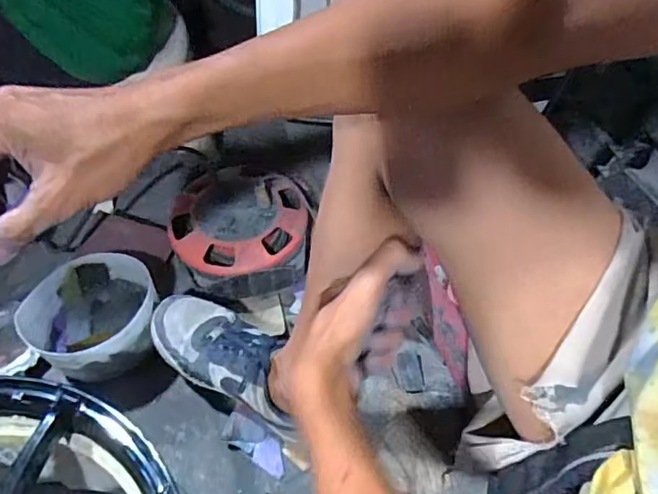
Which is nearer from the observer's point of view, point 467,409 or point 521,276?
point 521,276

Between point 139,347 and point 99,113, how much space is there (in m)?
0.445

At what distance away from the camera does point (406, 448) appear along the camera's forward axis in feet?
2.248

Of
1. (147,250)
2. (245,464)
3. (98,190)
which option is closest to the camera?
(98,190)

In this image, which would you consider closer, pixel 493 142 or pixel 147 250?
pixel 493 142

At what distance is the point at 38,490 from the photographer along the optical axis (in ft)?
2.075

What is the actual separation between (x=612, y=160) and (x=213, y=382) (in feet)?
1.855

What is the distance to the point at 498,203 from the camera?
383mm

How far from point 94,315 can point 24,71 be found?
0.314m

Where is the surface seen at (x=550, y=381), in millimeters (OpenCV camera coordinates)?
(151, 92, 371)

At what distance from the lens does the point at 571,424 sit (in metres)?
0.375

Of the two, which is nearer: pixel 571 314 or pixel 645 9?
pixel 645 9

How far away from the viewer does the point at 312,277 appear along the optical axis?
0.538m

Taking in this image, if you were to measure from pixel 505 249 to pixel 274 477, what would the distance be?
0.425 metres

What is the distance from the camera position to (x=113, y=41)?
670 millimetres

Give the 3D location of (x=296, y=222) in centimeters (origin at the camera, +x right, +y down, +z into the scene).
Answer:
(-4.6, -3.6, 78.2)

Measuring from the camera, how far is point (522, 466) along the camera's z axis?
42.3 centimetres

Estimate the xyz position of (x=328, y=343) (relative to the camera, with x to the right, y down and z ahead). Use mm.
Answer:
(0, 62, 349)

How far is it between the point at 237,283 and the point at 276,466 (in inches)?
9.94

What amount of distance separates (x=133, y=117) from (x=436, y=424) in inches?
22.40

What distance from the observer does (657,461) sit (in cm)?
29.2

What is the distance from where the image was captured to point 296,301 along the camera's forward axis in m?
0.797

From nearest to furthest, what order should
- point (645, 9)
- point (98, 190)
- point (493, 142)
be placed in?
point (645, 9)
point (98, 190)
point (493, 142)
